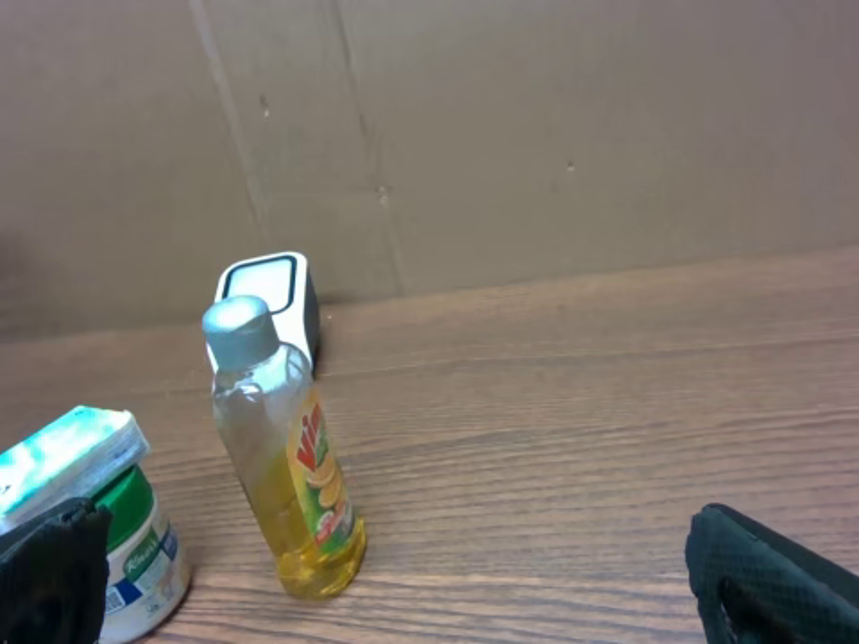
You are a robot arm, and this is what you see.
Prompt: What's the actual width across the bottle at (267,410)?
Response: 1.8 inches

